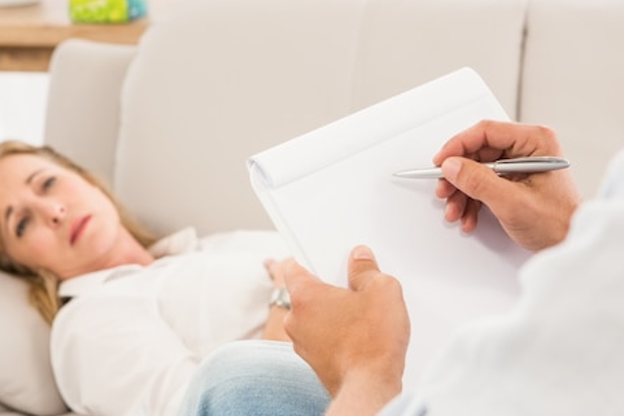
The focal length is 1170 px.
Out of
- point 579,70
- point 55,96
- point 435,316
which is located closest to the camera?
point 435,316

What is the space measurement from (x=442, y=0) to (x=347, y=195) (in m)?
0.86

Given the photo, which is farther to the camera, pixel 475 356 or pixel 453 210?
pixel 453 210

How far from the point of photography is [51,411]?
1.73 m

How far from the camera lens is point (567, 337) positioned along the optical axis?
1.87ft

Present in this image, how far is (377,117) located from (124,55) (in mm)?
1026

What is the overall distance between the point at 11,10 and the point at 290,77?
94cm

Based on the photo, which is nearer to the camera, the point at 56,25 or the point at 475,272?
the point at 475,272

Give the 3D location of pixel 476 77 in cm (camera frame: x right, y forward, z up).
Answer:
(17, 121, 13)

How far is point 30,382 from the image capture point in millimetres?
1702

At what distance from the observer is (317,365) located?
931 mm

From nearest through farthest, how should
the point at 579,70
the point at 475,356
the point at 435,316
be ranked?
the point at 475,356 < the point at 435,316 < the point at 579,70

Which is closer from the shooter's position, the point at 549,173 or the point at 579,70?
the point at 549,173

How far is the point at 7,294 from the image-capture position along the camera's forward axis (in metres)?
1.78

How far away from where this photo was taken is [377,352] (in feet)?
2.88

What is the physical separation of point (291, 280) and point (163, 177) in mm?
976

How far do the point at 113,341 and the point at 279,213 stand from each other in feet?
2.22

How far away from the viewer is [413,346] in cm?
108

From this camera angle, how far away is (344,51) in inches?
74.3

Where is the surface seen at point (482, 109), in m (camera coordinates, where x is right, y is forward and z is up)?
(0.17, 1.18, 0.10)

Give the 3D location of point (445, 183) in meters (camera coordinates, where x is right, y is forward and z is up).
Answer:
(0.13, 1.12, 0.02)

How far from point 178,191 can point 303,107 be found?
258mm

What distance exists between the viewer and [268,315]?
1.72 metres
